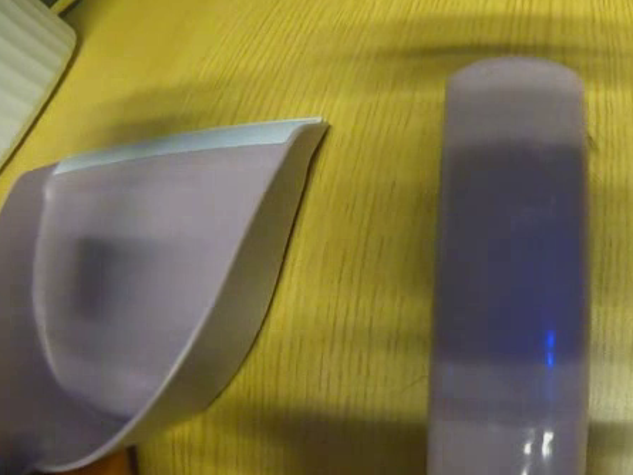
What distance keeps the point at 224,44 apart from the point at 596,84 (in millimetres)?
193

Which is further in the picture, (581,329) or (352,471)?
(352,471)

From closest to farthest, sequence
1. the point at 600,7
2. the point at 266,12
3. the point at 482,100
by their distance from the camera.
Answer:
the point at 482,100, the point at 600,7, the point at 266,12

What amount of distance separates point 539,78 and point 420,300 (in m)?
0.087

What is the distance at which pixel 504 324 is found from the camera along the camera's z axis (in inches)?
3.48

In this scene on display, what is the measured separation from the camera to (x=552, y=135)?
9.8cm

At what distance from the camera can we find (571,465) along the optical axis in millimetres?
77

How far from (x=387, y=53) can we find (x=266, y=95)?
0.058 m

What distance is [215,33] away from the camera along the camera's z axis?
24.5 cm

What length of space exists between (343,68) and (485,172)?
0.383 ft

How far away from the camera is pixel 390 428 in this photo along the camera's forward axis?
0.453 ft

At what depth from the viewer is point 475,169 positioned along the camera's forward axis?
10.3 cm

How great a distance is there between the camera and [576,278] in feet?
0.289

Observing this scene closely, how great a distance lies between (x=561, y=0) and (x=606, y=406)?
0.194 meters

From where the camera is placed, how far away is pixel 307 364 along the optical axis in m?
0.157

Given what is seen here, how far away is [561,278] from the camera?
88mm

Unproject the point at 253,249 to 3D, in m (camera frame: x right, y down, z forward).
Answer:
(-0.020, 0.004, 0.145)

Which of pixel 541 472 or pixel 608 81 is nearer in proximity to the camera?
pixel 541 472

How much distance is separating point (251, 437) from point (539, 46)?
0.208 m

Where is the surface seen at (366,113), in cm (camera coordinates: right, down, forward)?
(1.7, -5.6, 17.8)

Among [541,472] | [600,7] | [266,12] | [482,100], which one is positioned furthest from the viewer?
[266,12]

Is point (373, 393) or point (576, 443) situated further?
point (373, 393)

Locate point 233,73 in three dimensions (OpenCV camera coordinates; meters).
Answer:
(-0.049, -0.095, 0.222)
